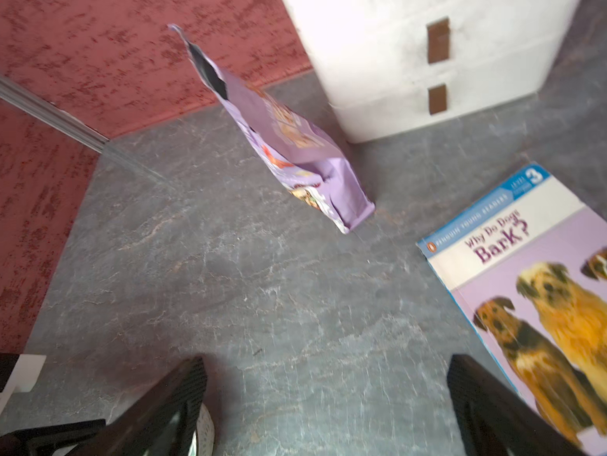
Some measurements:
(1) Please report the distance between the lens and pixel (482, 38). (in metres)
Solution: about 0.254 metres
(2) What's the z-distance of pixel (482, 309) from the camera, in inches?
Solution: about 10.4 inches
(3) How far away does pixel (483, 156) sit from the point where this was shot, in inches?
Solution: about 12.4 inches
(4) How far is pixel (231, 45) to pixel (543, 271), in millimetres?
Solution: about 593 millimetres
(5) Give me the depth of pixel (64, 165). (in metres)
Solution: about 0.746 metres
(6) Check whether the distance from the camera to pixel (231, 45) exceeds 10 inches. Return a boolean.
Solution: true
